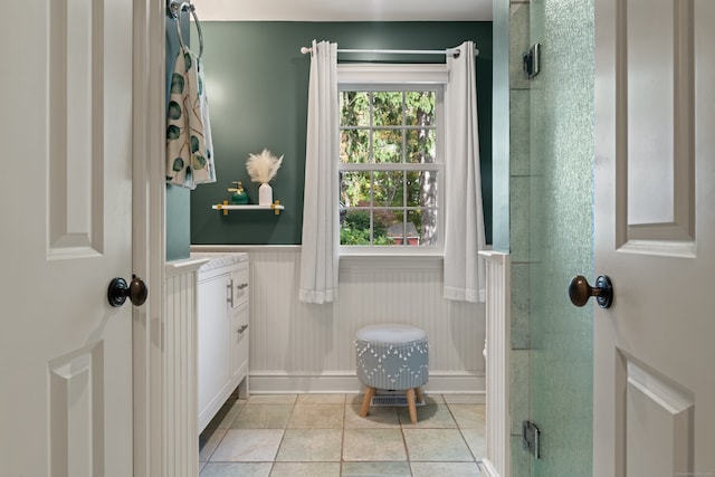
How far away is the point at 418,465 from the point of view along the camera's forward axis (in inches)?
75.9

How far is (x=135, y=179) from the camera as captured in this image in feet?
3.53

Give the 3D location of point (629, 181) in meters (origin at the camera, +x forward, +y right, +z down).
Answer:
(0.71, 0.48, -0.10)

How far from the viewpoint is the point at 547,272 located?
1374 millimetres

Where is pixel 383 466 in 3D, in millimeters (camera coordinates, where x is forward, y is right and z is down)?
(1910, 125, 1083)

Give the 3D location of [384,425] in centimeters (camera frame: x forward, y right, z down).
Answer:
(233, 16, 108)

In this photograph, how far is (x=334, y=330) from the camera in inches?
111

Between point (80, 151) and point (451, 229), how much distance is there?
7.33ft

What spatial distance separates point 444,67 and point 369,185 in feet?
3.18

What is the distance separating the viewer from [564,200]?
127 centimetres

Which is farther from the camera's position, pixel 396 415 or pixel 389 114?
pixel 389 114

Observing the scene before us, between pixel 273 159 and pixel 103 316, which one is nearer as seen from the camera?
pixel 103 316

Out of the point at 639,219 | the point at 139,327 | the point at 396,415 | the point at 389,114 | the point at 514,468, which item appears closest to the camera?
the point at 639,219

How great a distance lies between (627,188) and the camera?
0.72 meters

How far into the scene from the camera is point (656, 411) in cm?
62

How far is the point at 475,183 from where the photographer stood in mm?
2684

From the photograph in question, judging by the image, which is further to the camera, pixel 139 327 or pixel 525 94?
pixel 525 94

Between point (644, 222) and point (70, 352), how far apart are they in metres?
1.09

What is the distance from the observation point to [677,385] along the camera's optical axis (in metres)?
0.57

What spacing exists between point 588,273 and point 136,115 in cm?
131

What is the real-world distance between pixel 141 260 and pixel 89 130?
1.16 ft

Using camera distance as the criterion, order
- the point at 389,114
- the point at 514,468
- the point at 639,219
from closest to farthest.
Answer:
the point at 639,219, the point at 514,468, the point at 389,114

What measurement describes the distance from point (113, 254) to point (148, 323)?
0.23 meters
